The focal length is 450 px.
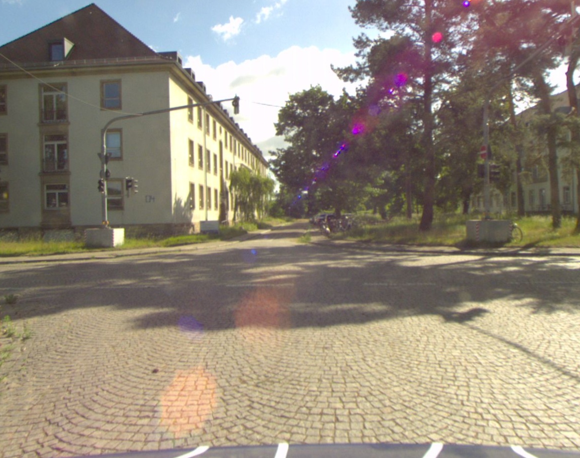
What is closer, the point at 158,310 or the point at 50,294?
the point at 158,310

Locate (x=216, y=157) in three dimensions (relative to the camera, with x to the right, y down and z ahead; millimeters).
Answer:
(-7528, -7283, 45715)

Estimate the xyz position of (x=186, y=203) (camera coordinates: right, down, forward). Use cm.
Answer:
(-790, -201, 3416)

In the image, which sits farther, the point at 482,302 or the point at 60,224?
the point at 60,224

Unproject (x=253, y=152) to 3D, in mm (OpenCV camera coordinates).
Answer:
(-5976, -12145, 71638)

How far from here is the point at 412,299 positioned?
8.77 meters

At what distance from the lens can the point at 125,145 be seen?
31.2 m

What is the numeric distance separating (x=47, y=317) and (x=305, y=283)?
18.0 ft

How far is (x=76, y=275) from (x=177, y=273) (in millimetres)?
3034

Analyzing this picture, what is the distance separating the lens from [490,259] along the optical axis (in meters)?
16.4

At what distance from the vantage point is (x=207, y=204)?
1604 inches

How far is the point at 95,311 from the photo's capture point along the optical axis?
26.7 feet

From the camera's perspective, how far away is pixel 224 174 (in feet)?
160

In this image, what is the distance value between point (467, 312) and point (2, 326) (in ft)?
25.0

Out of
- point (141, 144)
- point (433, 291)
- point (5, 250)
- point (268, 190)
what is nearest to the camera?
point (433, 291)

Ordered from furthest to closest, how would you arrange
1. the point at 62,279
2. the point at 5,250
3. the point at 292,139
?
the point at 292,139 > the point at 5,250 > the point at 62,279

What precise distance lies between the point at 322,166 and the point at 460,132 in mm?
14252

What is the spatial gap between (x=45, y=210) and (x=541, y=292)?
3180 cm

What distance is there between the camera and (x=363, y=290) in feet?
32.2

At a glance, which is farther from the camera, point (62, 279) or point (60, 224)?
point (60, 224)

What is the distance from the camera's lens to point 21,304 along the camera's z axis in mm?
9024

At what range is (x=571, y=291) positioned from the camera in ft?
30.3

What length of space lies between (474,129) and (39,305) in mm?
19396
